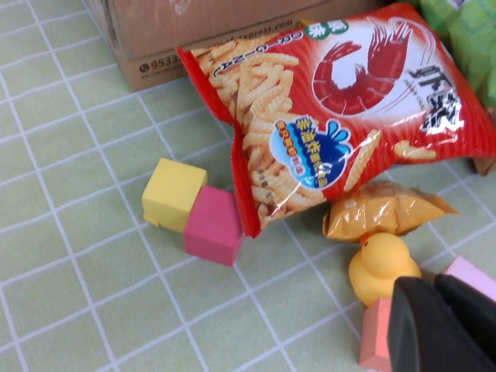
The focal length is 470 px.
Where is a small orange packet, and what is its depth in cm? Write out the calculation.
Pixel: (384, 218)
Edge pixels: (325, 216), (444, 200)
Apparent size = √((444 - 325)² + (216 - 200)²) = 120 px
Actual size ≈ 8.4 cm
Distance = focal length × actual size / apparent size = 470 × 8.4 / 120 = 32.9 cm
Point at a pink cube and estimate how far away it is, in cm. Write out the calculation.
Pixel: (213, 226)
Edge pixels: (205, 259), (226, 191)
Apparent size = √((226 - 205)² + (259 - 191)²) = 71 px
Actual size ≈ 5.1 cm
Distance = focal length × actual size / apparent size = 470 × 5.1 / 71 = 33.8 cm
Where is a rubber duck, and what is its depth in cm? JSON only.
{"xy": [384, 267], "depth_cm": 31.0}
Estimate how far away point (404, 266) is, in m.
0.311
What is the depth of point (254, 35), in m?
0.411
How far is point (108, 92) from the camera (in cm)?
41.6
